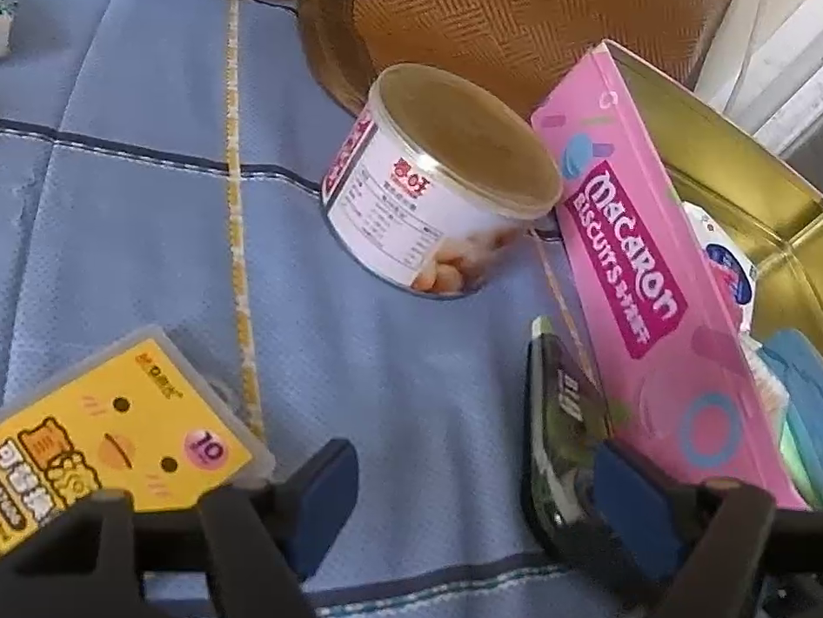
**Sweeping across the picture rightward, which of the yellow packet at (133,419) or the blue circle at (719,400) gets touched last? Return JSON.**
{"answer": "the blue circle"}

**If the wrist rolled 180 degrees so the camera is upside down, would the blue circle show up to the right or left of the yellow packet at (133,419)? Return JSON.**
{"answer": "left"}

